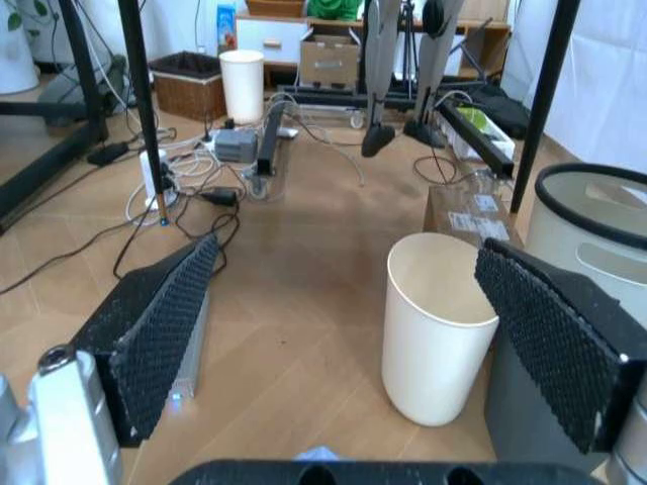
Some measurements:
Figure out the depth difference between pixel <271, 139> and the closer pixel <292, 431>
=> By about 25.6 inches.
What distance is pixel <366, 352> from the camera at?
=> Roughly 32.6 inches.
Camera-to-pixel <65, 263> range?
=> Around 39.6 inches.
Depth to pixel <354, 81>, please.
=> Maybe 81.5 inches.
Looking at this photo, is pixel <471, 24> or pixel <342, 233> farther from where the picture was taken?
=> Pixel <471, 24> is the farther one.
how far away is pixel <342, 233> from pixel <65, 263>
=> Best guess: 34.9 inches.
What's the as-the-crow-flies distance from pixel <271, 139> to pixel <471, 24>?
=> About 62.2 inches apart.
